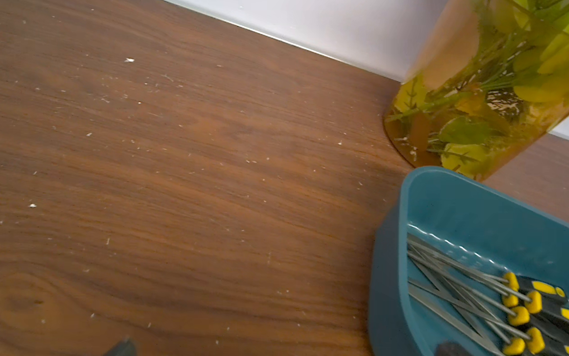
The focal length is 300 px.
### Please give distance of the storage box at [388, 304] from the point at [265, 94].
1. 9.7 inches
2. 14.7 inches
1

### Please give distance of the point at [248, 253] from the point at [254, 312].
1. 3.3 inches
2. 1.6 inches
2

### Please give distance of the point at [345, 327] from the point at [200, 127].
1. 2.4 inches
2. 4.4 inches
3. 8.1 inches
3

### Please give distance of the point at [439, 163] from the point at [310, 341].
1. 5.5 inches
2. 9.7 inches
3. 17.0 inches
2

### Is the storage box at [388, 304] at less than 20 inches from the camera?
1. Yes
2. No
1

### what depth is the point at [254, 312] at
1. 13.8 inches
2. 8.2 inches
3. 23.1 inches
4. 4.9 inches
2

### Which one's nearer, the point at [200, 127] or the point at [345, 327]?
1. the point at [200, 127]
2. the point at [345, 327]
2

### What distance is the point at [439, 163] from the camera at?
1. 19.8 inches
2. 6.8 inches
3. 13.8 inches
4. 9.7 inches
3

